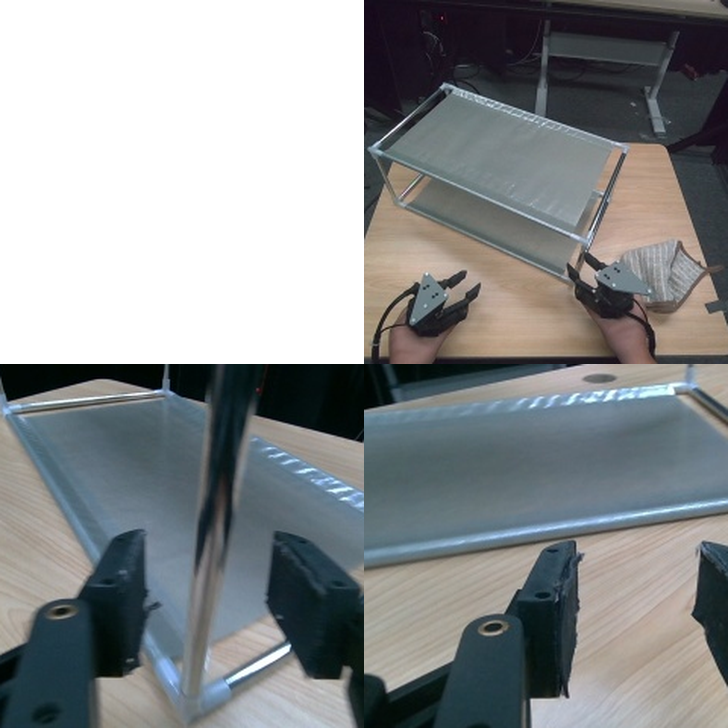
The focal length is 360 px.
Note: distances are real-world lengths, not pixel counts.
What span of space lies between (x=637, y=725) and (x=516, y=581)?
101mm

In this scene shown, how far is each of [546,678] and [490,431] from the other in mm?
347

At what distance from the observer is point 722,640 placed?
8.1 cm

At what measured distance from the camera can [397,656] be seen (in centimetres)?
17.7

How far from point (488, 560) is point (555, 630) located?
15.3 cm

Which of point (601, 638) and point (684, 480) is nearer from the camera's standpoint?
point (601, 638)

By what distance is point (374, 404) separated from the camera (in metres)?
1.588

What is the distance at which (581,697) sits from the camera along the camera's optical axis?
14.6 centimetres

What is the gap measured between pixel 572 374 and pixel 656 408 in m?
0.195

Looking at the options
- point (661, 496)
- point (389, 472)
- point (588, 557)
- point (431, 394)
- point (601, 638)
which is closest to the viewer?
point (601, 638)

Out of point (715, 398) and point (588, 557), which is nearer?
point (588, 557)

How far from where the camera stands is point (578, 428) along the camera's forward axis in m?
0.370

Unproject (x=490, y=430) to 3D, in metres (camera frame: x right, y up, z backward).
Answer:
(-0.056, 0.122, -0.389)

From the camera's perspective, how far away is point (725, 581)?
0.260 ft

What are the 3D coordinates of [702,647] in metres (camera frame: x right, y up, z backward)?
(0.073, -0.047, -0.154)

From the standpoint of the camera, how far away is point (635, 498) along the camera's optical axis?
25.6 centimetres

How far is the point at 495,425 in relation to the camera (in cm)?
39.9

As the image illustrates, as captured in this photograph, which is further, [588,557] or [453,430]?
[453,430]

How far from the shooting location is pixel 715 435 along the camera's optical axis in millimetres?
328

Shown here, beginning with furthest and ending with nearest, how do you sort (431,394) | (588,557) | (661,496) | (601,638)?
(431,394) → (661,496) → (588,557) → (601,638)

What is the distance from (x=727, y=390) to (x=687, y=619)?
38.8 cm

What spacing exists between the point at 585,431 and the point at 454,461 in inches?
5.11

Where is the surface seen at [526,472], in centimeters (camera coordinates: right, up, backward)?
(-1.5, 6.2, -30.5)
